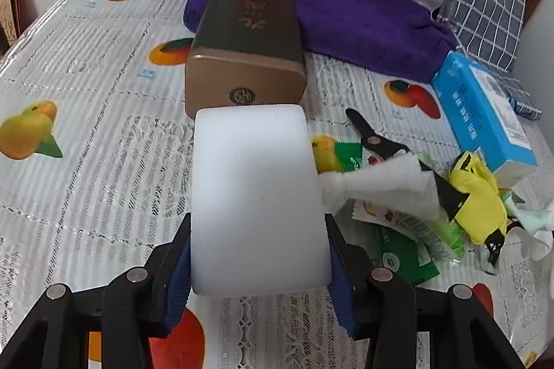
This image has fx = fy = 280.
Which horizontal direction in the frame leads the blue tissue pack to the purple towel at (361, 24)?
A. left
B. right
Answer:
A
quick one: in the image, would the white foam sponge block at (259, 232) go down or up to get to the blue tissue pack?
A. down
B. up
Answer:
B
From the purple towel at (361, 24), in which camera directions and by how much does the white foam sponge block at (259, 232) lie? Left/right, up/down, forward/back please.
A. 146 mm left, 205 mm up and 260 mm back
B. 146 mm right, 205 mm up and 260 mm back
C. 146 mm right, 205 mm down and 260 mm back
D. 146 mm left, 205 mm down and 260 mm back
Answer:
D
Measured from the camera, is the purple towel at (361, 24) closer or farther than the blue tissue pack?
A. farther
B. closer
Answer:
A
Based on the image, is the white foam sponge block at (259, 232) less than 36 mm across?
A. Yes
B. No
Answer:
B
